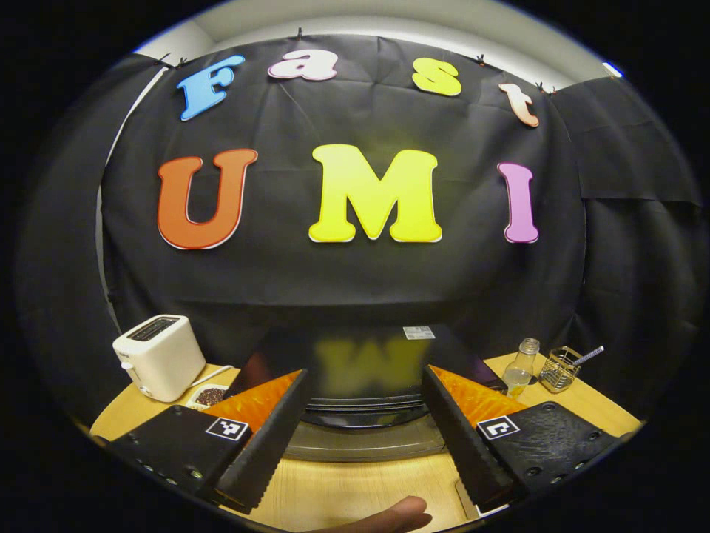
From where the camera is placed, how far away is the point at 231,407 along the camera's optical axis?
0.082m

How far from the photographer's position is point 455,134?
56.5 cm

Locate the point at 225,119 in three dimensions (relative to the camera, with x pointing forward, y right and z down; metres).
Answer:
(0.471, -0.374, -0.473)

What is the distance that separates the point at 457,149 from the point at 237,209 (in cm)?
62.9

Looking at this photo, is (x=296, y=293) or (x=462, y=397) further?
(x=296, y=293)

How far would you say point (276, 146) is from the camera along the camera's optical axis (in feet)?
1.669

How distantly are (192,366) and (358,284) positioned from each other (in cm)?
46.1

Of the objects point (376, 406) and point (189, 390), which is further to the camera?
point (189, 390)

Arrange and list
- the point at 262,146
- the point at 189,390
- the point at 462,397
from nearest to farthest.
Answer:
1. the point at 462,397
2. the point at 189,390
3. the point at 262,146

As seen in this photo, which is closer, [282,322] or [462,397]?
[462,397]

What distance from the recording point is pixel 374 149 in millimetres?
547

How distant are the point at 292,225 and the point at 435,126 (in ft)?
1.734

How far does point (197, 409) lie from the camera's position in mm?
291

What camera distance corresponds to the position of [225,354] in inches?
21.00

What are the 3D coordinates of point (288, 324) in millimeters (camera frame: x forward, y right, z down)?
(542, -162, 159)

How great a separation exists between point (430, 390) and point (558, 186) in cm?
89.9

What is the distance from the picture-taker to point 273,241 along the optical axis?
526mm

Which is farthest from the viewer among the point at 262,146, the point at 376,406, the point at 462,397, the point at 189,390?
the point at 262,146

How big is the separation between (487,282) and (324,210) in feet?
1.586

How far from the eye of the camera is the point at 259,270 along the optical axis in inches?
20.73

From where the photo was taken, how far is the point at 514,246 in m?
0.576

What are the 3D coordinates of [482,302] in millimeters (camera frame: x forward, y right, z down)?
(589, 357, 114)

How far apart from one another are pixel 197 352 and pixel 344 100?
0.834m
